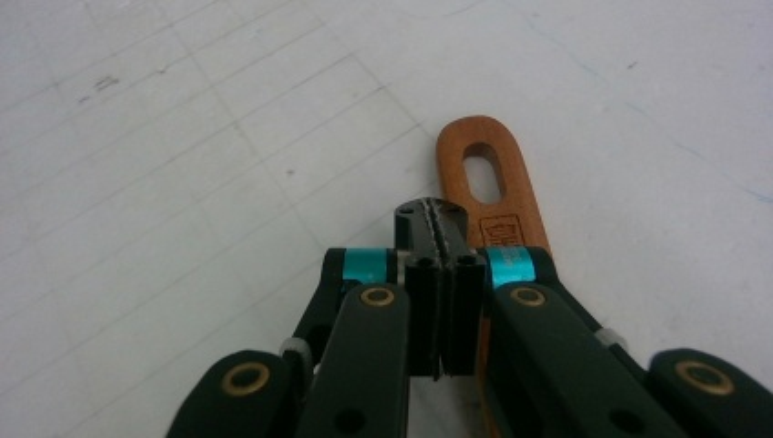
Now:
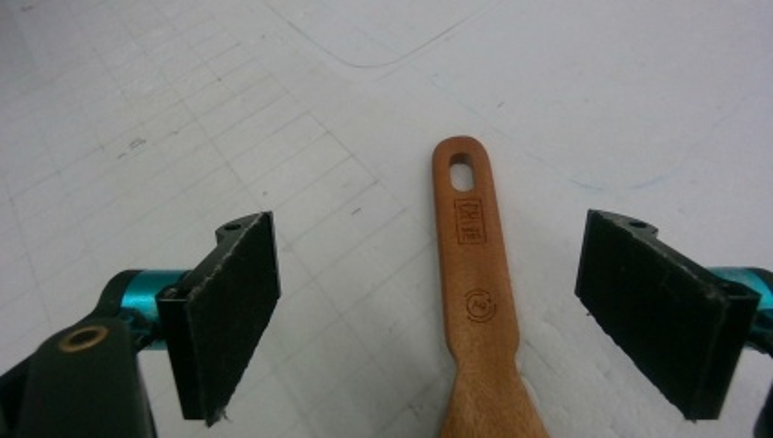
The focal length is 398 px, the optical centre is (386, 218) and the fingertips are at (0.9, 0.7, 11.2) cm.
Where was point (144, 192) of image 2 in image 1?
[116, 157]
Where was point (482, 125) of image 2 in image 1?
[606, 93]
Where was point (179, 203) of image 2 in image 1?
[166, 178]
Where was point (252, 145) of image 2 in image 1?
[272, 98]
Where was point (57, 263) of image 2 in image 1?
out of view
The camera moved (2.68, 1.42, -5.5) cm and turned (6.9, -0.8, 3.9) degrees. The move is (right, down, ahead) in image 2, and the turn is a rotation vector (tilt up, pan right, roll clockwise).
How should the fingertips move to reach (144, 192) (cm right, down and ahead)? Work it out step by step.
In image 1: (116, 157)
Lens distortion: small
With the camera's turn undone = (116, 157) rotated by (-6.9, 0.8, -3.9) degrees = (124, 224)
Shift in y = 224 − 192 = 32 px
Pixels from centre = 224 − 218 = 6 px
Depth = (focal length × move down − pixels from centre × move ahead) ÷ shift = (398 × 1.42 − 6 × (-5.5)) ÷ 32 = (565.16 − (-33)) ÷ 32 = 598.16 ÷ 32 = 18.7 cm
Right of the camera = (x − centre x) × depth ÷ focal length = (144 − 386) × 18.7 ÷ 398 = -11.4 cm
Down from the camera = (y − centre y) × depth ÷ focal length = (192 − 218) × 18.7 ÷ 398 = -1.2 cm
From the fingertips = (right, down, depth) − fingertips = (-11.4, -1.2, 18.7) − (0.9, 0.7, 11.2) = (-12.3, -1.9, 7.5) cm
If I closed now, would that point be between the fingertips? no
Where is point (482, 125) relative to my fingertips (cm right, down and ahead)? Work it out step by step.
In image 1: (606, 93)
Lens distortion: small
With the camera's turn undone = (606, 93) rotated by (-6.9, 0.8, -3.9) degrees = (599, 129)
Shift in x = 599 − 482 = 117 px
Pixels from centre = 599 − 386 = 213 px
Depth = (focal length × move right − pixels from centre × move ahead) ÷ shift = (398 × 2.68 − 213 × (-5.5)) ÷ 117 = (1066.64 − (-1171.5)) ÷ 117 = 2238.14 ÷ 117 = 19.1 cm
Right of the camera = (x − centre x) × depth ÷ focal length = (482 − 386) × 19.1 ÷ 398 = 4.6 cm
Down from the camera = (y − centre y) × depth ÷ focal length = (125 − 218) × 19.1 ÷ 398 = -4.5 cm
From the fingertips = (right, down, depth) − fingertips = (4.6, -4.5, 19.1) − (0.9, 0.7, 11.2) = (3.7, -5.2, 7.9) cm
If I closed now, would that point be between the fingertips? no
